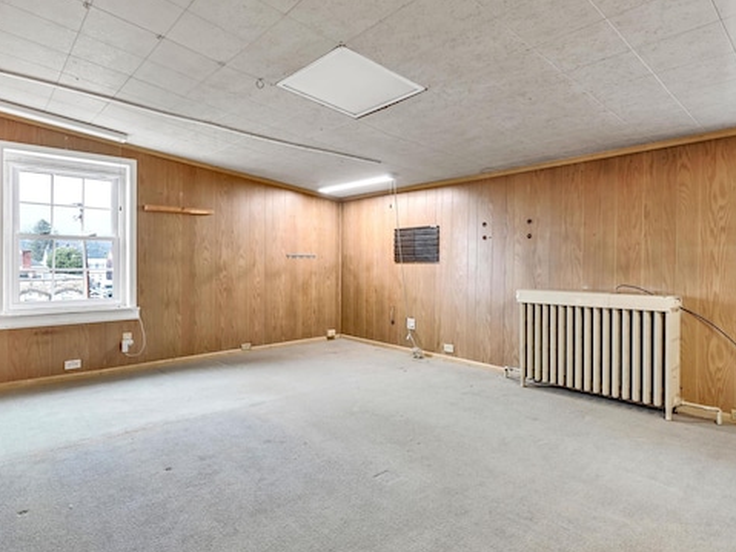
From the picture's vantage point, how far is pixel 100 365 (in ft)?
14.7

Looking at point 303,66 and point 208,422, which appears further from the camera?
point 208,422

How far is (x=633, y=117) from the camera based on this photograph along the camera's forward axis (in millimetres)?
3085

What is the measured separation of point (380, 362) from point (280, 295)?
1.81m

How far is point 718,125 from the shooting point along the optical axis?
3178mm

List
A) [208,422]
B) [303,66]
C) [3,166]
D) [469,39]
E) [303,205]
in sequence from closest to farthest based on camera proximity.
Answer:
1. [469,39]
2. [303,66]
3. [208,422]
4. [3,166]
5. [303,205]

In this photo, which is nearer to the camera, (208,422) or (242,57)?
(242,57)

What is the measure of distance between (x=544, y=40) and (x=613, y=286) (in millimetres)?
2574

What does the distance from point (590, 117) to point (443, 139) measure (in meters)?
1.15

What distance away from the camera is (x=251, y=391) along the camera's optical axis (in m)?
3.94

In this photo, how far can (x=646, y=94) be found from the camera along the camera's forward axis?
2699 mm

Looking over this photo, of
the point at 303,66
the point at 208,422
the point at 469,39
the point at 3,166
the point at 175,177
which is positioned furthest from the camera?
the point at 175,177

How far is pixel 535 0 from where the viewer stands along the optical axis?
186cm

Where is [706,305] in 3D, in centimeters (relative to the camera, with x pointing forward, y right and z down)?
(345, 267, 23)

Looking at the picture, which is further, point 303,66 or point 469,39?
point 303,66

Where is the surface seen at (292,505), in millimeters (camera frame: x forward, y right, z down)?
(2093, -365, 1101)

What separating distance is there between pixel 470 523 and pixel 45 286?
443 cm

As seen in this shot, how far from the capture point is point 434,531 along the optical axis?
1.90 meters

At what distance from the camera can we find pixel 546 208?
14.5 ft

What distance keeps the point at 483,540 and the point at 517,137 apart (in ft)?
9.81

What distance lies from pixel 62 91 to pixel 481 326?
4560 mm

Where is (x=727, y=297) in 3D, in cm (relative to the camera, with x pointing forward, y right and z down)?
(334, 275, 16)

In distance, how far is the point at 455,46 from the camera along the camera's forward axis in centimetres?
227
